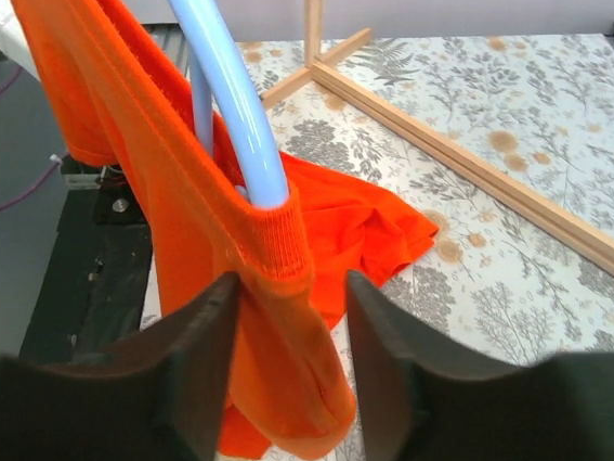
- I want to know how far the point at x=281, y=368 is from the camera. (in meters)
= 0.159
- how far away is the bar at x=221, y=69 from the camera in this shot
(in meters)
= 0.099
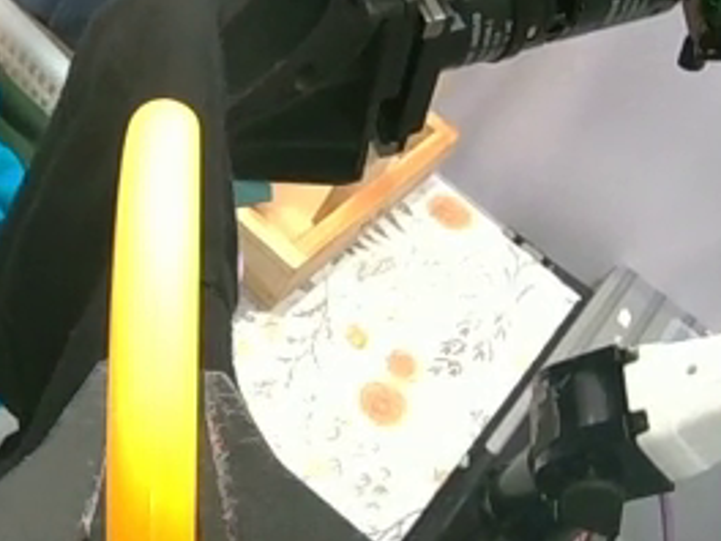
- I want to know how far the point at x=719, y=531 is from the camera. (in meters)
= 0.823
- how far away is the point at x=345, y=118 from the camera in this shot
(in meters)
= 0.392
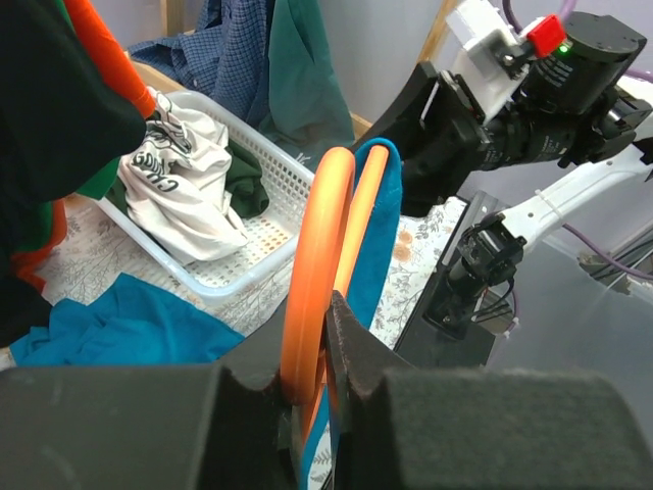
- I want to know how far the point at x=135, y=131 is from the camera. (in meters)
= 0.308
- how far away is the point at x=425, y=340 from the camera in this shot
(in meters)
= 0.602
